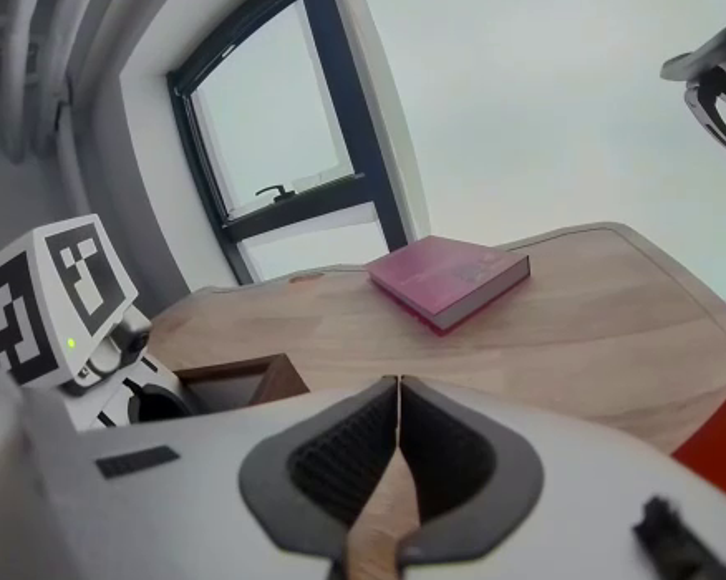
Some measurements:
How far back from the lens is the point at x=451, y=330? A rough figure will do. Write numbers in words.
two hundred seventy millimetres
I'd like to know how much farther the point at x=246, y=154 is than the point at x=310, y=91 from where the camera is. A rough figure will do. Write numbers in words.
two hundred fifty-two millimetres
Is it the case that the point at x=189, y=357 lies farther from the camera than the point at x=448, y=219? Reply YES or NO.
NO
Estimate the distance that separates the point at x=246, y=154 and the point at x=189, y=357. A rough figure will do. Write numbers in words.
nine hundred thirty-four millimetres
